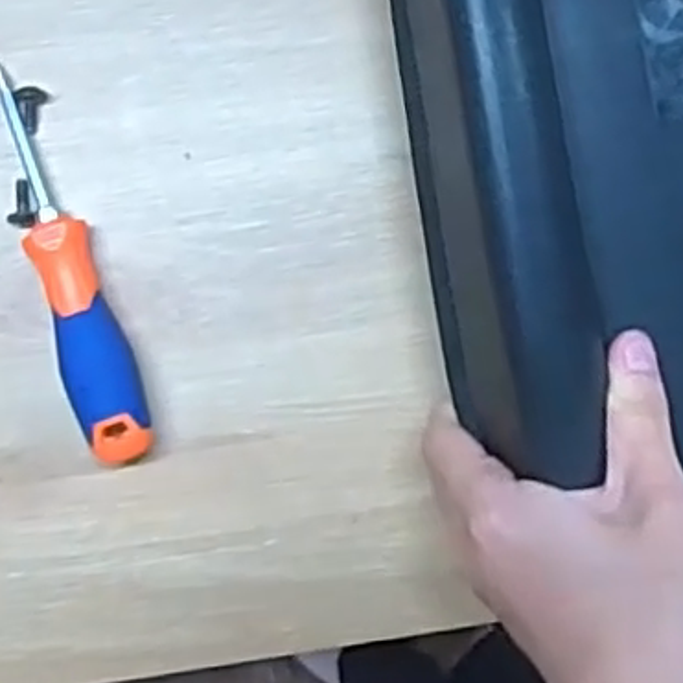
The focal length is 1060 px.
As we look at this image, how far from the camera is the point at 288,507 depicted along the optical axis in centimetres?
49.4

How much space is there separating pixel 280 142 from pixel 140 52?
0.256 feet

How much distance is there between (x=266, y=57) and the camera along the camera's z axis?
1.563 feet

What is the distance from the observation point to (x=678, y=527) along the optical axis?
1.259 feet

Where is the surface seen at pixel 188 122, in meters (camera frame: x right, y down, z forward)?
(-0.070, -0.100, 0.477)

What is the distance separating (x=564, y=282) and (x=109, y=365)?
193mm

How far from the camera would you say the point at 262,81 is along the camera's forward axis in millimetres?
477

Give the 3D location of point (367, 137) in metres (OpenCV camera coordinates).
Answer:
(0.011, -0.093, 0.480)

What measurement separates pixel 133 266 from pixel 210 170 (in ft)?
0.185

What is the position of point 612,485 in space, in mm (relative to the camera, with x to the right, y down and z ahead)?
(88, 45, 389)

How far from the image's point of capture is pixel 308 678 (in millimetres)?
1307

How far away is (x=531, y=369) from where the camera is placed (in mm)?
389

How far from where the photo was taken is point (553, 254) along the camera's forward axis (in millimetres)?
393

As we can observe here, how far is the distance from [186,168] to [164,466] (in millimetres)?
134

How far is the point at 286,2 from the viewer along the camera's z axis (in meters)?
0.476

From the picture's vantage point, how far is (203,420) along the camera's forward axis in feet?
1.608
